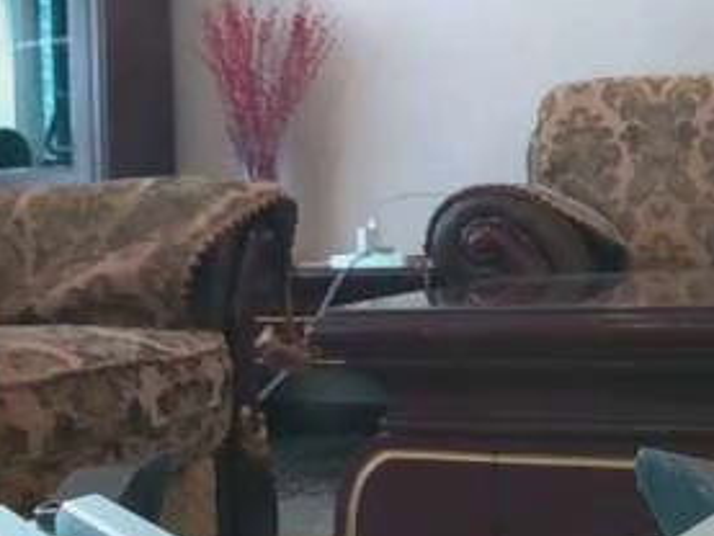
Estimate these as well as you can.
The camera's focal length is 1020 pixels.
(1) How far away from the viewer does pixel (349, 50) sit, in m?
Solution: 3.000 meters
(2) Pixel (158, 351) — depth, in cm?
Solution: 122.1 centimeters
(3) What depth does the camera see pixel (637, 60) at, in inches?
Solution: 108.1 inches
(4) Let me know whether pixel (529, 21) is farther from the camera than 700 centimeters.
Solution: No
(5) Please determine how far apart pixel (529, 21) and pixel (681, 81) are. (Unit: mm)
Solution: 541 millimeters
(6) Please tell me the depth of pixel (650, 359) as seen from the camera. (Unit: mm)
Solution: 659 millimeters
